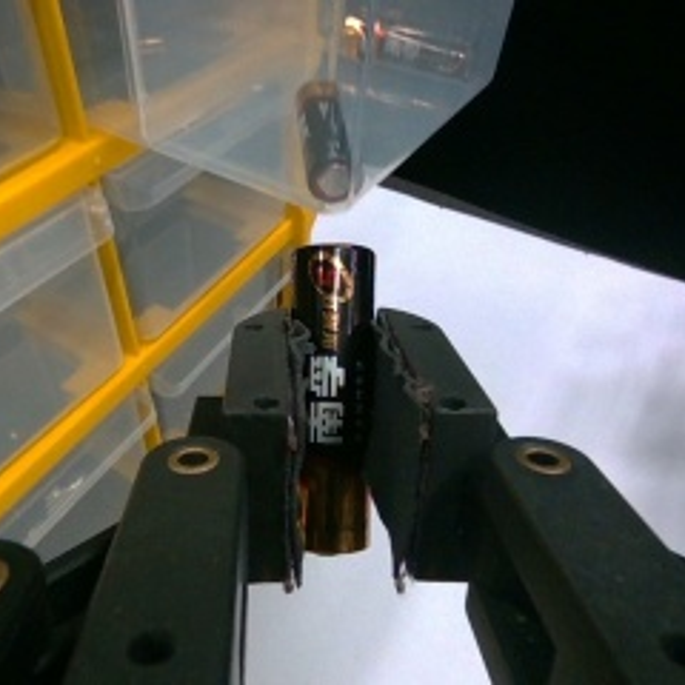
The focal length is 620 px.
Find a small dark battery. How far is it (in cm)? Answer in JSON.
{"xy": [318, 98], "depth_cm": 14.8}
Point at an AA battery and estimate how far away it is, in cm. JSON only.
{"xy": [335, 266], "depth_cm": 8.9}
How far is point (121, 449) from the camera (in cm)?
25.8
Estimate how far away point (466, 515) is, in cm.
7.7
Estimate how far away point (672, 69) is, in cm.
104.4
